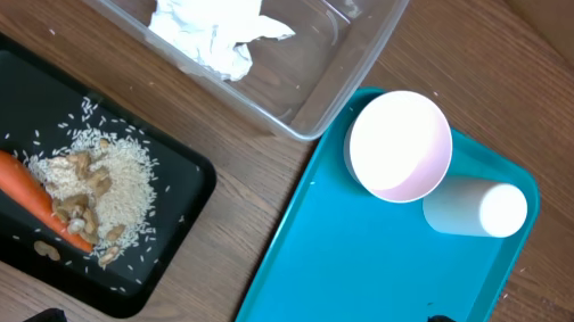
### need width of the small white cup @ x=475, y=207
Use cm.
Best guess: 6.1 centimetres.

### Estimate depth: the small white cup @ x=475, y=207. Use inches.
Its depth is about 15.2 inches.

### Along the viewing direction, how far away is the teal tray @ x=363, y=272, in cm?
45.3 centimetres from the camera.

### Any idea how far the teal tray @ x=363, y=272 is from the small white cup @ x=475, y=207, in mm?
approx 143 millimetres

